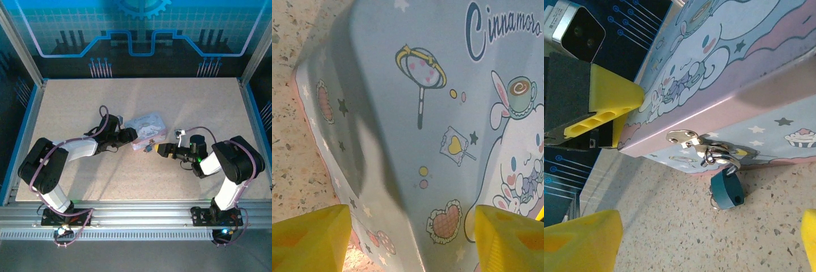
From the end effector fingertips to the silver hasp at <686, 138> it is 5cm.
The range from the camera to the lavender cartoon tin at <792, 96> is 7cm.
Measured sideways from the fingers, the position of the lavender cartoon tin at <792, 96> is 3cm to the right.
To bring the jaws onto the lavender cartoon tin at <792, 96> vertically in the wrist view, the gripper should travel 5cm up.
